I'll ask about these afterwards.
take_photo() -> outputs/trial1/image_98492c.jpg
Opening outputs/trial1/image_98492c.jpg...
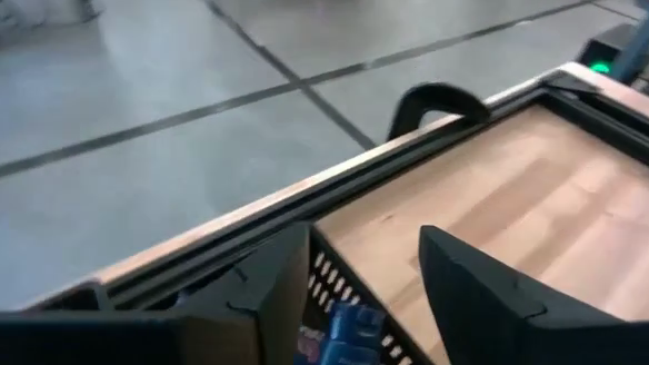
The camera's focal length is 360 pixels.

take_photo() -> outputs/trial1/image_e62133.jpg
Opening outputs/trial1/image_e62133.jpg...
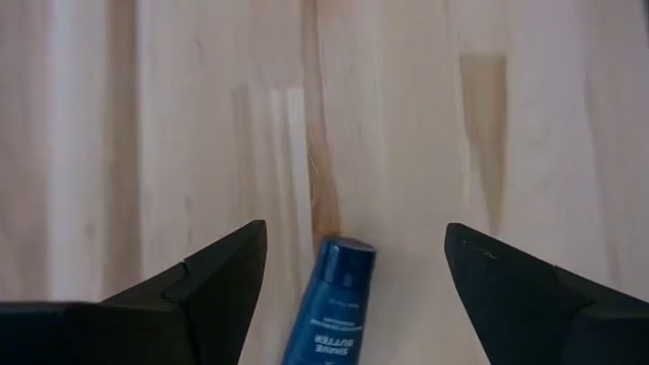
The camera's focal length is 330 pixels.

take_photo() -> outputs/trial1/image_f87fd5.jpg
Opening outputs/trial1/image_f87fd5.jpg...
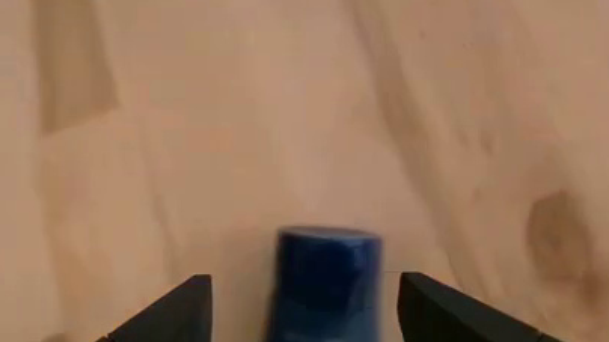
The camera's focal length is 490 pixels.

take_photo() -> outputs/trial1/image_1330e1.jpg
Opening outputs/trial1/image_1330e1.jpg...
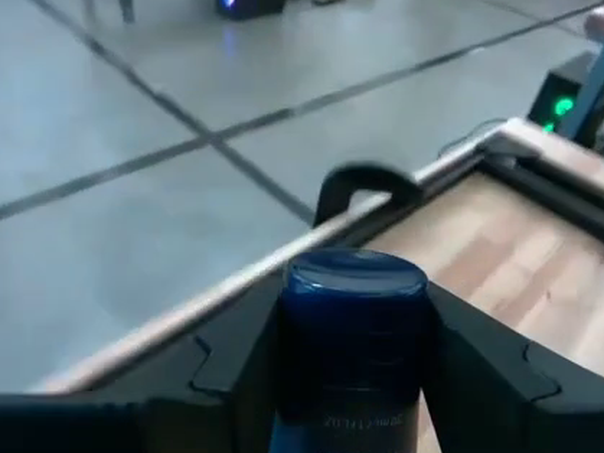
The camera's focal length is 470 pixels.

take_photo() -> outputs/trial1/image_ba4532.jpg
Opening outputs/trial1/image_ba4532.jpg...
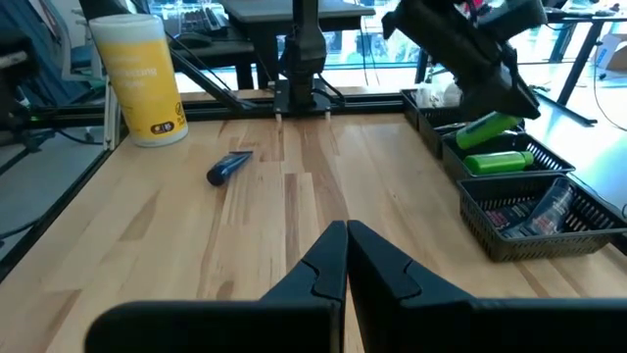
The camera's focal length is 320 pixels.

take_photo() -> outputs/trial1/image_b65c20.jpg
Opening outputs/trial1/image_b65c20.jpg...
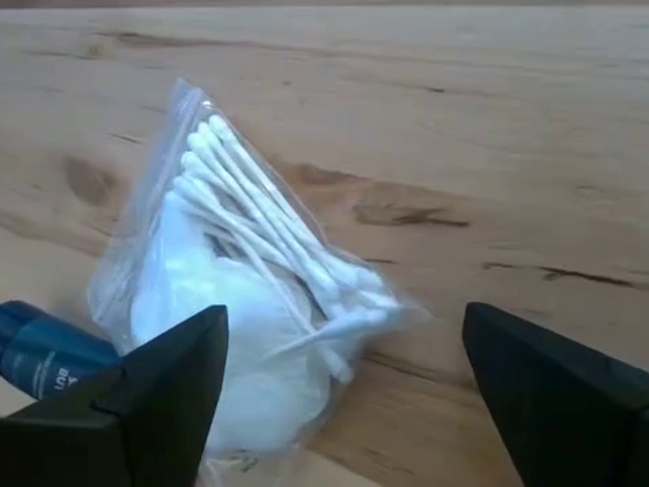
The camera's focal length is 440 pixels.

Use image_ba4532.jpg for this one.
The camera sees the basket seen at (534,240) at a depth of 0.3 metres.
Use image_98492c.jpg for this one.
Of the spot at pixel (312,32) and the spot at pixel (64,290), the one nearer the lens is the spot at pixel (64,290).
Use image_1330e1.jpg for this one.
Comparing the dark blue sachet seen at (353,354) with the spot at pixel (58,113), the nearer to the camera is the dark blue sachet seen at (353,354).
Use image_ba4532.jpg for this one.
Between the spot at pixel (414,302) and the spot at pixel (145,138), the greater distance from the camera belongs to the spot at pixel (145,138).
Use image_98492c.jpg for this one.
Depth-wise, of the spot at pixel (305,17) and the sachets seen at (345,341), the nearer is the sachets seen at (345,341).
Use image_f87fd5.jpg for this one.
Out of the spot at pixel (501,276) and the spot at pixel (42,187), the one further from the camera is the spot at pixel (42,187).
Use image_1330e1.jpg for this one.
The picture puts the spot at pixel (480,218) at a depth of 0.5 metres.
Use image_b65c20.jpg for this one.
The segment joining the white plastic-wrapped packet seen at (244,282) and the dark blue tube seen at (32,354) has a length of 0.1 metres.
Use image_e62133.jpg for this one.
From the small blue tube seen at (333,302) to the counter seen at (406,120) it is 0.1 metres.
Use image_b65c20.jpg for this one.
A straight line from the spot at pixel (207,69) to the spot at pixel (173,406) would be 0.1 metres long.
